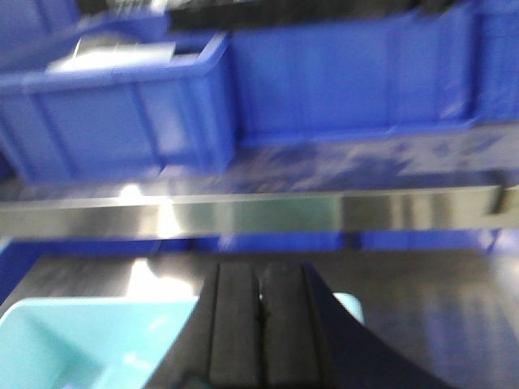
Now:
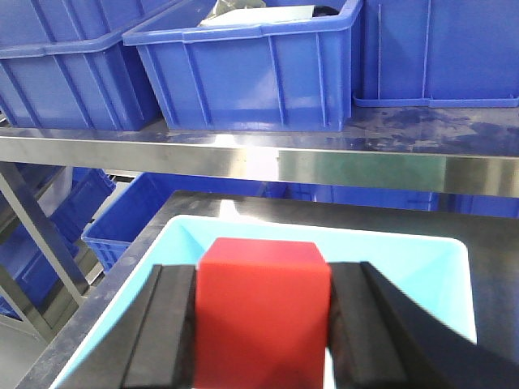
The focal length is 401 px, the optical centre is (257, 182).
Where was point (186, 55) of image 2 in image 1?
[33, 106]
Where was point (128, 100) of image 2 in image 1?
out of view
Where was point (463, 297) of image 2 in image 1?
hidden
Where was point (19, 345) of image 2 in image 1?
out of view
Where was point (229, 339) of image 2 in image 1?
out of view
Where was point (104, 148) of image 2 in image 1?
out of view
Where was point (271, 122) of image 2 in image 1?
[146, 170]
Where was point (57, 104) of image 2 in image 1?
out of view
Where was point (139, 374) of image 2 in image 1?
out of view
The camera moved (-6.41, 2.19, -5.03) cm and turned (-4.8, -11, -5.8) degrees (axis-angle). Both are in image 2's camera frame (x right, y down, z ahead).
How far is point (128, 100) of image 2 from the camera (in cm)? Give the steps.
Same point in image 1: out of view, so can't triangulate
Depth ≈ 69.6 cm
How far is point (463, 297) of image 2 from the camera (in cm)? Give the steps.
Same point in image 1: hidden, so can't triangulate
Depth ≈ 33.1 cm
